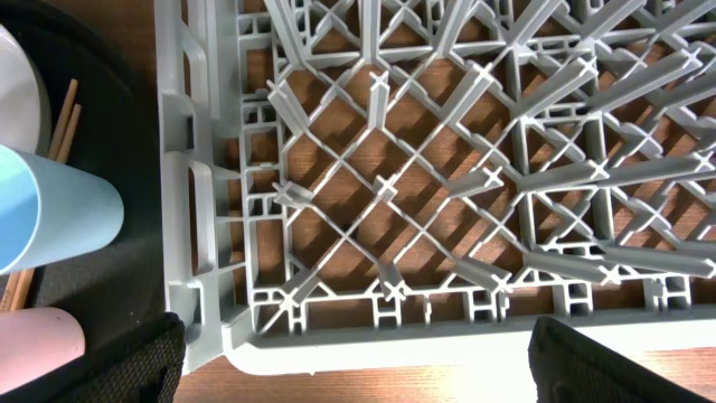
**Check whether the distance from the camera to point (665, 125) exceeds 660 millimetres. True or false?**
False

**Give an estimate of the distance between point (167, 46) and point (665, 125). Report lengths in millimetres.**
341 millimetres

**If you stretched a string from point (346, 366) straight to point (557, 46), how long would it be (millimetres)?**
274 millimetres

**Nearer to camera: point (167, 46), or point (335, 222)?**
Point (167, 46)

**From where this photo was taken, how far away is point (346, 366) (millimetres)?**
240 millimetres

